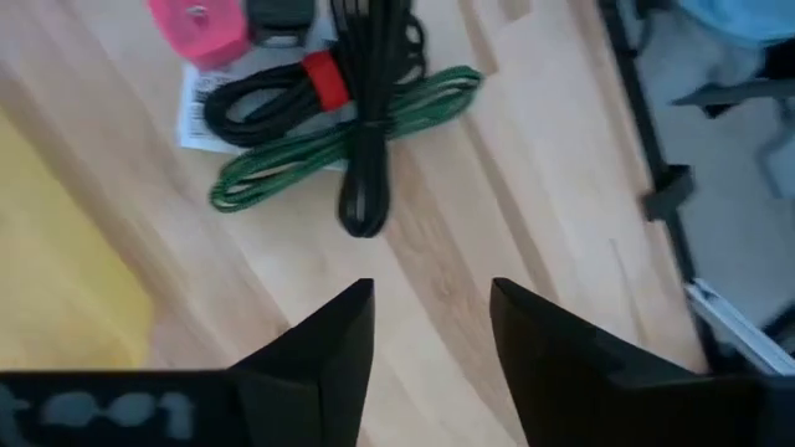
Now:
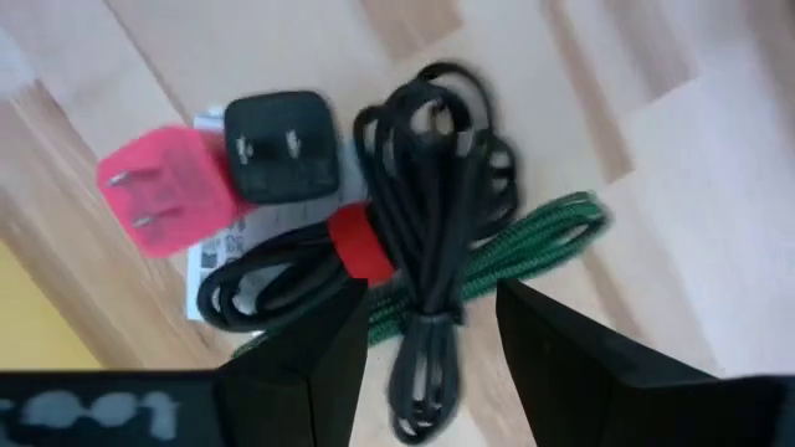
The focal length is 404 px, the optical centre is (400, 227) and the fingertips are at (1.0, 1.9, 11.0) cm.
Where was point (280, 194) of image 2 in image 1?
[280, 19]
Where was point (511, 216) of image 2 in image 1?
[420, 77]
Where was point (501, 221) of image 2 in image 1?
[414, 78]
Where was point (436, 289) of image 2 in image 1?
[376, 103]
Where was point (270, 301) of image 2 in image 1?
[256, 113]
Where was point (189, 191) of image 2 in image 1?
[215, 9]
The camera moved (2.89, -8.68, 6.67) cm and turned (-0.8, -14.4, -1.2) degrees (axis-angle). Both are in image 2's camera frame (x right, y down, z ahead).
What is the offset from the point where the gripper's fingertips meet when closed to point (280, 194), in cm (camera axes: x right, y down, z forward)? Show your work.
Same point in image 1: (280, 19)
Lens distortion: small
With the camera's turn undone = (280, 19) rotated by (0.8, 14.4, 1.2) degrees = (389, 19)
Disparity in y = 19 − 194 = -175 px
Pixels from centre = 19 − 227 = -208 px
Depth = (focal length × move down − pixels from centre × move ahead) ÷ disparity = (404 × (-8.68) − (-208) × 6.67) ÷ (-175) = (-3506.72 − (-1387.36)) ÷ (-175) = -2119.36 ÷ (-175) = 12.1 cm
Right of the camera = (x − centre x) × depth ÷ focal length = (280 − 400) × 12.1 ÷ 404 = -3.6 cm
Down from the camera = (y − centre y) × depth ÷ focal length = (194 − 227) × 12.1 ÷ 404 = -1.0 cm
From the fingertips = (right, down, depth) − fingertips = (-3.6, -1.0, 12.1) − (1.0, 1.9, 11.0) = (-4.6, -2.9, 1.1) cm
Between the fingers? no
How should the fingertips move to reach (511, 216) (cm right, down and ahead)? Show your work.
Same point in image 1: (420, 77)
Lens distortion: small
With the camera's turn undone = (420, 77) rotated by (0.8, 14.4, 1.2) degrees = (529, 65)
Disparity in y = 65 − 216 = -151 px
Pixels from centre = 65 − 227 = -162 px
Depth = (focal length × move down − pixels from centre × move ahead) ÷ disparity = (404 × (-8.68) − (-162) × 6.67) ÷ (-151) = (-3506.72 − (-1080.54)) ÷ (-151) = -2426.18 ÷ (-151) = 16.1 cm
Right of the camera = (x − centre x) × depth ÷ focal length = (511 − 400) × 16.1 ÷ 404 = 4.4 cm
Down from the camera = (y − centre y) × depth ÷ focal length = (216 − 227) × 16.1 ÷ 404 = -0.4 cm
From the fingertips = (right, down, depth) − fingertips = (4.4, -0.4, 16.1) − (1.0, 1.9, 11.0) = (3.4, -2.3, 5.1) cm
Between the fingers? no
